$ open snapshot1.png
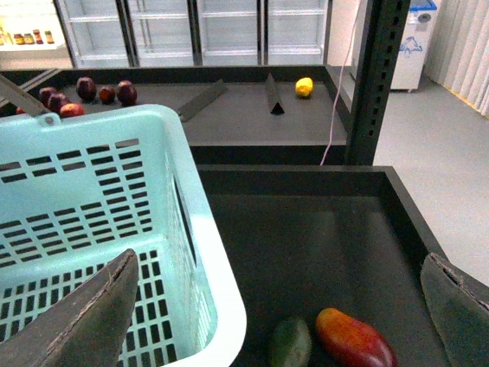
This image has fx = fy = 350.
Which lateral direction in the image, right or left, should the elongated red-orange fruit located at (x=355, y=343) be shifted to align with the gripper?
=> Left
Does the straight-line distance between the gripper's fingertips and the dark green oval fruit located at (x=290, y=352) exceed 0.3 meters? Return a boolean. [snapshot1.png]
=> True
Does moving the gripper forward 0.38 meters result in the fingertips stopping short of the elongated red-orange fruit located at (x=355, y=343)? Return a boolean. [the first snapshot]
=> False
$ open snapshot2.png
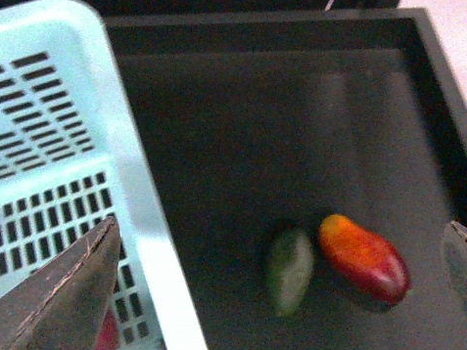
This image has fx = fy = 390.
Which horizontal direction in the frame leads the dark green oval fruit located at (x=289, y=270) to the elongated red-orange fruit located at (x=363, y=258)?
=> Right
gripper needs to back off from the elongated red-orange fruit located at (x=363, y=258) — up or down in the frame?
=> Up
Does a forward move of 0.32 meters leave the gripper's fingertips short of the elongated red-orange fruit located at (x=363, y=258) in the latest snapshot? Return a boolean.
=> False
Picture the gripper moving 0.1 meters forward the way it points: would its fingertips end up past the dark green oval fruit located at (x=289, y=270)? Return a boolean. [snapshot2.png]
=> False
